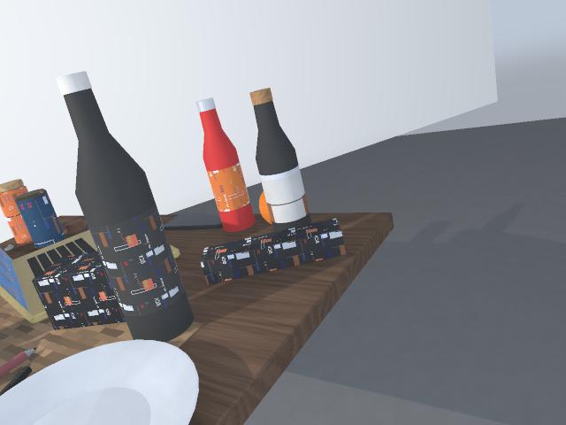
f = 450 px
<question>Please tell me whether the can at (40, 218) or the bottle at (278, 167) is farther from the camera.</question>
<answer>can</answer>
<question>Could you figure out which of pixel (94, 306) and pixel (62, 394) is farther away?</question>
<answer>pixel (94, 306)</answer>
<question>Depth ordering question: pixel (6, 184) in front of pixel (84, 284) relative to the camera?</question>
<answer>nope</answer>
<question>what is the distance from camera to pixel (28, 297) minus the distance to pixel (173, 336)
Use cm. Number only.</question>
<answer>18.3</answer>
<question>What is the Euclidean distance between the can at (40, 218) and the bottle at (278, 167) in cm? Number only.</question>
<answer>61.5</answer>
